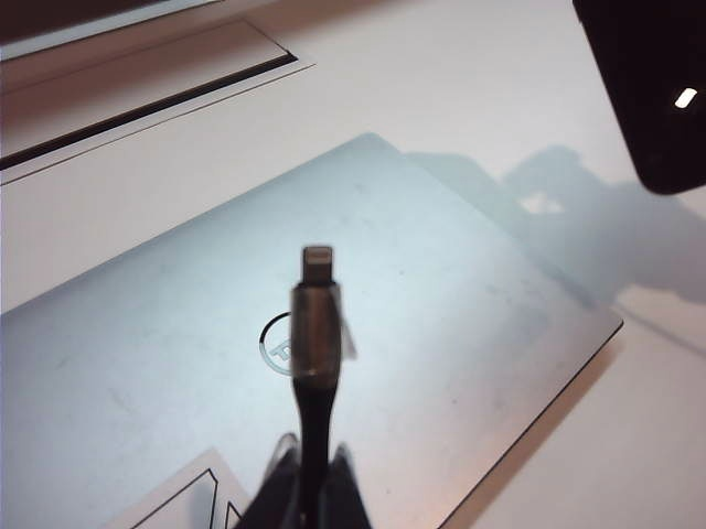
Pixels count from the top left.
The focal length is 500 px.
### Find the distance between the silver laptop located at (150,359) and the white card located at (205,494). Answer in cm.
approx. 7.6 centimetres

